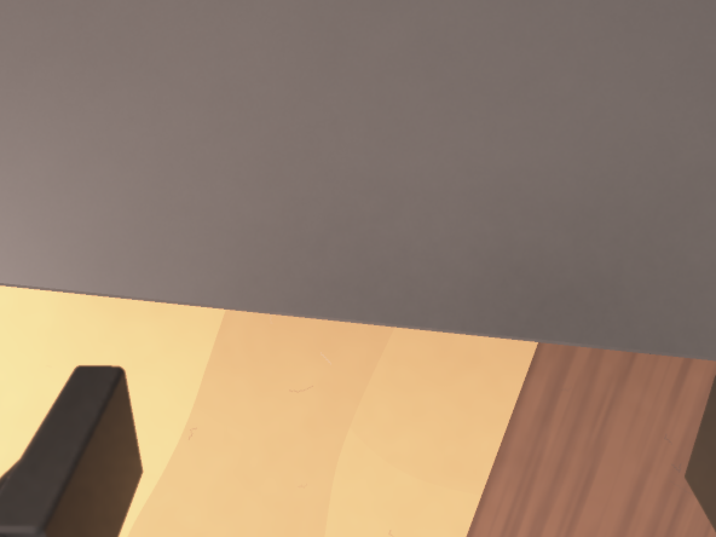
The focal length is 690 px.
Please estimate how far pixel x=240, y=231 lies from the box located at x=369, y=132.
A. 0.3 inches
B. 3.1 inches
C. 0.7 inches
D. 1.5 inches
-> D. 1.5 inches
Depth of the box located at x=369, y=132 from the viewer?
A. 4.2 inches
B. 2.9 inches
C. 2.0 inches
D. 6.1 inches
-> D. 6.1 inches
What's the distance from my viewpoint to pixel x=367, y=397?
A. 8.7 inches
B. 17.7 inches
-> A. 8.7 inches
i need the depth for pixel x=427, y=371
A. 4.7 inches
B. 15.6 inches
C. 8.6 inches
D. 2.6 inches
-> C. 8.6 inches
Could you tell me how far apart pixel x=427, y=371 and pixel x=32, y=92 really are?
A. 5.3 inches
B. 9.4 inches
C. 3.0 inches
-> A. 5.3 inches
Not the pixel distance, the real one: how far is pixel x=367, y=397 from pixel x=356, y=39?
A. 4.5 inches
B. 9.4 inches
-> A. 4.5 inches
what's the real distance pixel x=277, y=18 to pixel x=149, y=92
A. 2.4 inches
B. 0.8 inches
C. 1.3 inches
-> C. 1.3 inches
